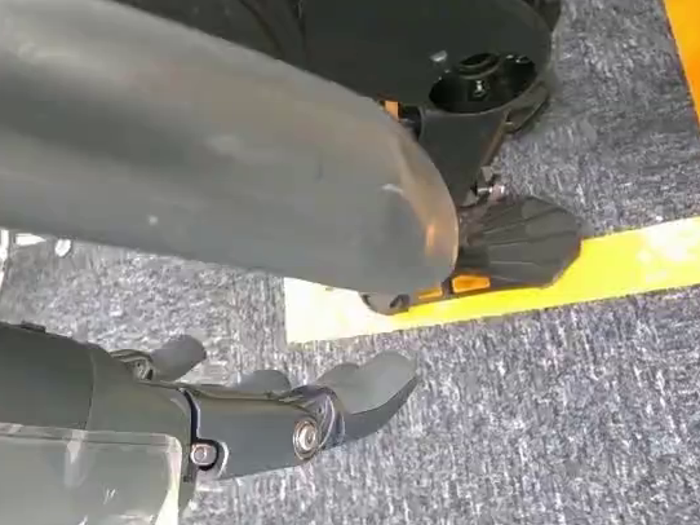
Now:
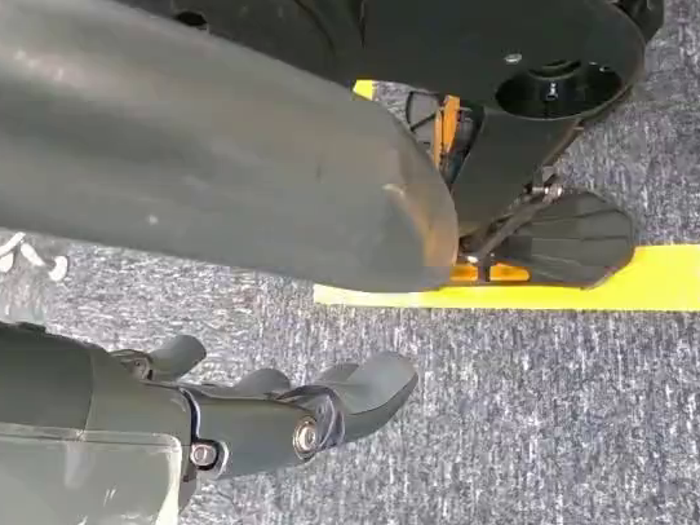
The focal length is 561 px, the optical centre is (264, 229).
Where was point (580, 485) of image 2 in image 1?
[574, 480]
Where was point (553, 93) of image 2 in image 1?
[480, 90]
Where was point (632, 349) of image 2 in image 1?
[597, 337]
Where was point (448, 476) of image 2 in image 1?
[447, 495]
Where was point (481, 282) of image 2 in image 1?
[446, 296]
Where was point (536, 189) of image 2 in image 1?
[481, 189]
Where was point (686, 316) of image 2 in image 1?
[638, 297]
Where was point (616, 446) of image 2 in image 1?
[600, 434]
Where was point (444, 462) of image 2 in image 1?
[441, 481]
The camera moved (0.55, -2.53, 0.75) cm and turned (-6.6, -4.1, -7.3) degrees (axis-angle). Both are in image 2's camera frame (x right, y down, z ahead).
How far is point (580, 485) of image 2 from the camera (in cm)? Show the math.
Match in image 1: (574, 480)
Lens distortion: small
Corrected for the turn = (574, 480) rotated by (6.6, 4.1, 7.3) degrees = (581, 453)
Parallax in y = 453 - 485 = -32 px
Pixels from centre = 453 - 229 = 224 px
Depth = (focal length * move down - pixels from centre * move ahead) / parallax = (561 * (-2.53) - 224 * 0.75) / (-32) = (-1419.33 - 168) / (-32) = -1587.33 / (-32) = 49.6 cm
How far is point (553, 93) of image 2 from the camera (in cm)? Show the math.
Match in image 1: (480, 90)
Lens distortion: small
Corrected for the turn = (480, 90) rotated by (6.6, 4.1, 7.3) degrees = (557, 47)
Parallax in y = 47 - 93 = -46 px
Pixels from centre = 47 - 229 = -182 px
Depth = (focal length * move down - pixels from centre * move ahead) / parallax = (561 * (-2.53) - (-182) * 0.75) / (-46) = (-1419.33 - (-136.5)) / (-46) = -1282.83 / (-46) = 27.9 cm
